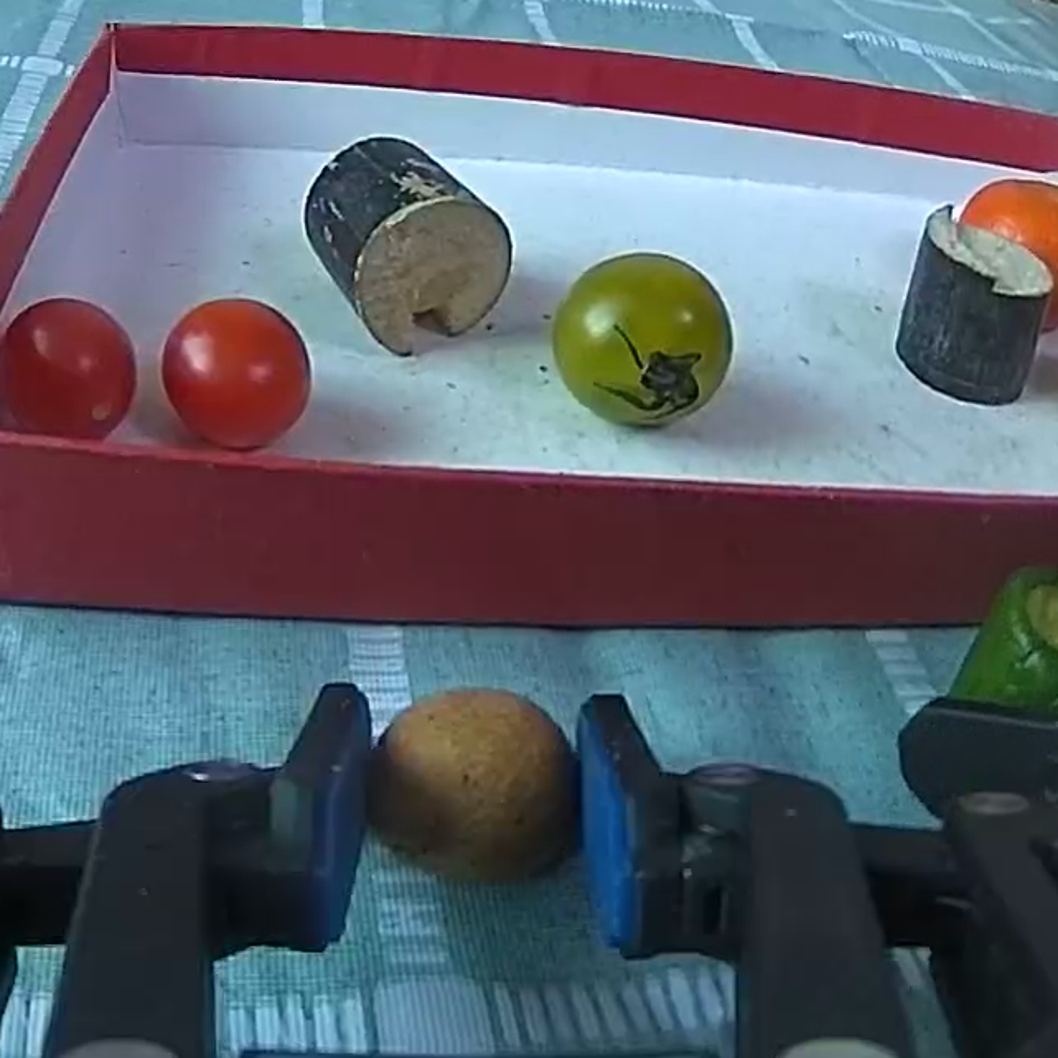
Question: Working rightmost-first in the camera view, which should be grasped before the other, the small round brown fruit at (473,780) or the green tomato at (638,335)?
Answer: The green tomato.

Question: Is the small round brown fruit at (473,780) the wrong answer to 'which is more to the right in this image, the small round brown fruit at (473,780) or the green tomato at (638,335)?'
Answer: Yes.

